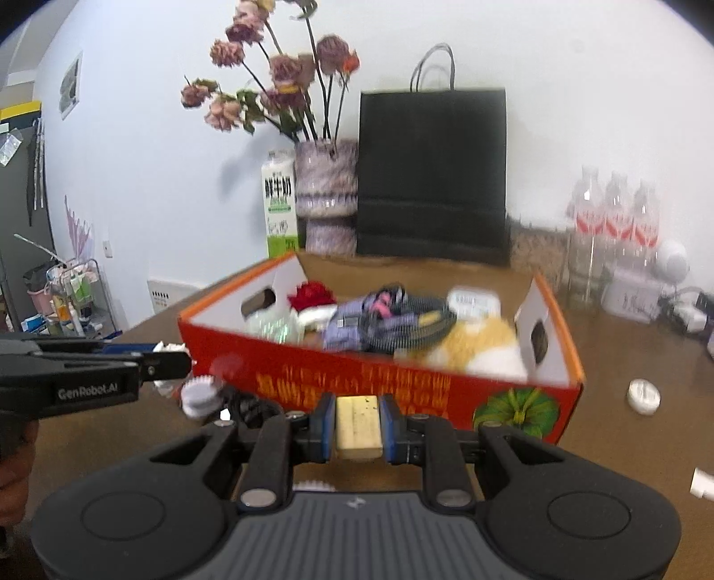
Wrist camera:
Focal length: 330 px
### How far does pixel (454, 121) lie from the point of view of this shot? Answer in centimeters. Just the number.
43.1

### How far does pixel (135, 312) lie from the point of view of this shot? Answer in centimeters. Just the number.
131.8

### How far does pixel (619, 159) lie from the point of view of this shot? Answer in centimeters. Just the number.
40.4

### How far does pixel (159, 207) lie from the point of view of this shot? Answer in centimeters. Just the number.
96.1

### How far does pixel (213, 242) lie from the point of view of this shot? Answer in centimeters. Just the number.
90.5

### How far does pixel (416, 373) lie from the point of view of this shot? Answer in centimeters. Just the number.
20.2

